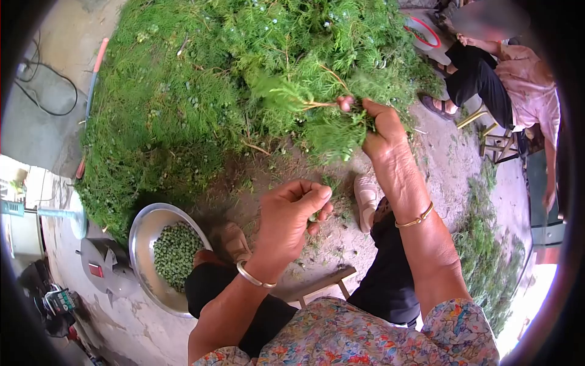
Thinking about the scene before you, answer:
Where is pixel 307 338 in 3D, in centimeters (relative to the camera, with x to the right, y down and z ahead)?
(3.8, 26.5, 21.8)

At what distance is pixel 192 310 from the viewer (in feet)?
0.78

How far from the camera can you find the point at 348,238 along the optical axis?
0.67m

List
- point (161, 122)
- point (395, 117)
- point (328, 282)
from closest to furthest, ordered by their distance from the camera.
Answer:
point (395, 117), point (161, 122), point (328, 282)

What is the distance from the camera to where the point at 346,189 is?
0.70 metres

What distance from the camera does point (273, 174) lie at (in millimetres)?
734

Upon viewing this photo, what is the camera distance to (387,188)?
0.22 metres

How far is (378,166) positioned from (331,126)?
0.08 metres

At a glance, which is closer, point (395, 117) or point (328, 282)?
point (395, 117)

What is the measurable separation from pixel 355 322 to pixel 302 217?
0.24 m

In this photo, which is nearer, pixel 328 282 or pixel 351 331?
pixel 351 331

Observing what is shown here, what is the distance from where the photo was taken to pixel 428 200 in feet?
0.66

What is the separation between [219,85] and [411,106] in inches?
35.27

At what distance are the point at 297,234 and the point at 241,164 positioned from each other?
58.7 centimetres

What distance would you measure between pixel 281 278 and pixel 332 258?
214 mm

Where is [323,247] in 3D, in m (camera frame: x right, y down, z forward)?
(0.147, 0.274, 0.672)

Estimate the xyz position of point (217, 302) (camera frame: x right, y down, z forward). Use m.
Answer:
(-0.095, 0.180, 0.209)

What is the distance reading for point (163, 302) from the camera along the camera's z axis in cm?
52.5

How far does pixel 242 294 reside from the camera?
8.02 inches

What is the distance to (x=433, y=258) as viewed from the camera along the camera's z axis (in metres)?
0.18

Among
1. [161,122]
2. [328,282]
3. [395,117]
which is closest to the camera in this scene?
[395,117]

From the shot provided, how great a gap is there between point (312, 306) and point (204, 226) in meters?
0.57
